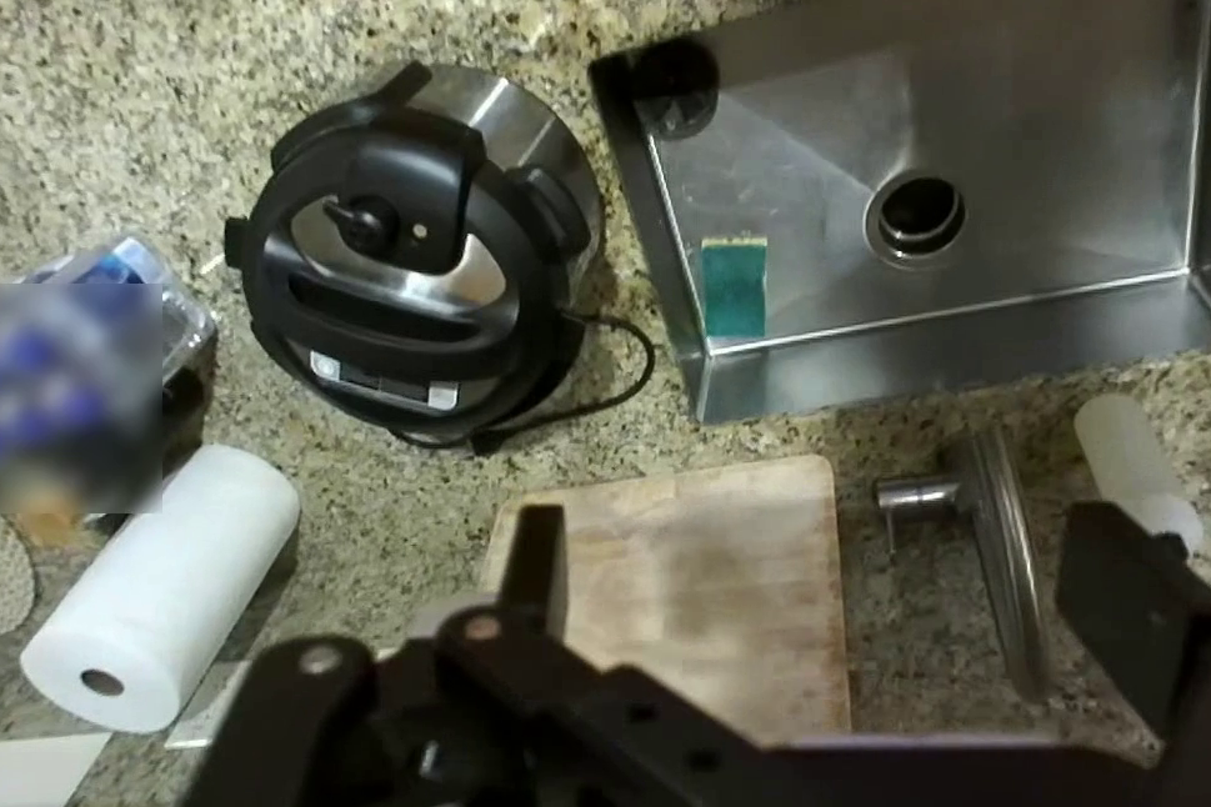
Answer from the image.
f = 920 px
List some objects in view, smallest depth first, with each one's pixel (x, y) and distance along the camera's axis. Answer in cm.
- black pressure cooker: [416, 250]; 59.4 cm
- metal faucet: [1012, 601]; 61.3 cm
- white bottle: [1129, 466]; 81.6 cm
- white paper towel roll: [130, 642]; 86.7 cm
- wooden cutting board: [722, 586]; 88.2 cm
- clear plastic package: [188, 325]; 92.5 cm
- green sponge: [732, 269]; 101.0 cm

